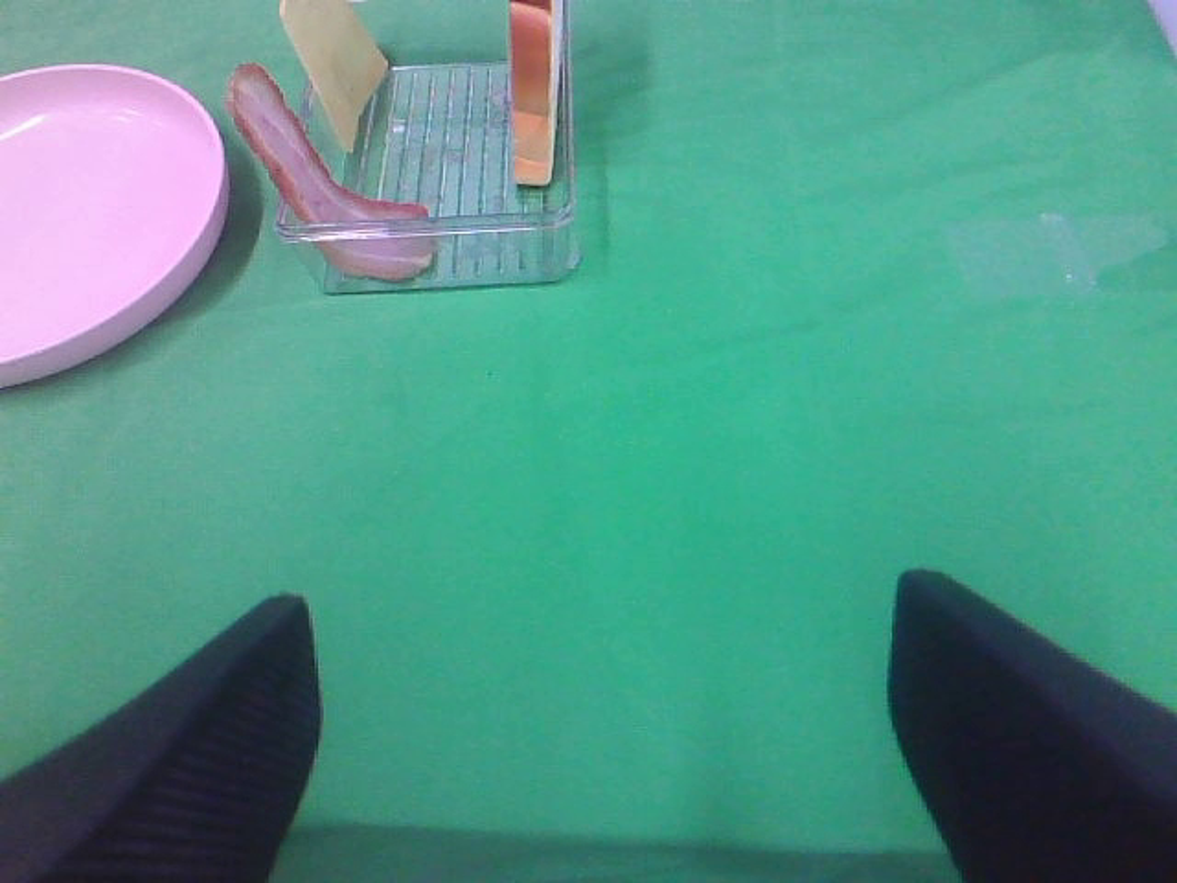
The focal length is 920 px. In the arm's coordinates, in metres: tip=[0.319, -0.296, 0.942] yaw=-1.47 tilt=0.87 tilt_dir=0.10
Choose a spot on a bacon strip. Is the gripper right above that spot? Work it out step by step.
Bacon strip: pixel (271, 129)
Where the gripper would land: (570, 809)
Error right in the image ≈ -0.125 m
Error up in the image ≈ 0.261 m
Image right, in the arm's axes = (cos(yaw), sin(yaw)) = (cos(-1.47), sin(-1.47)) = (0.101, -0.995)
Image up, in the arm's axes = (-sin(yaw), cos(yaw)) = (0.995, 0.101)
Move = error right × image right + error up × image up = -0.125 × (0.101, -0.995) + 0.261 × (0.995, 0.101) = (0.247, 0.151) m
Target = tip + move = (0.319, -0.296) + (0.247, 0.151) = (0.566, -0.145) m
Length of the move = √(0.247² + 0.151²) = 0.289 m
Lined up (within 0.02 m)? 0.289 ≥ 0.02, so no
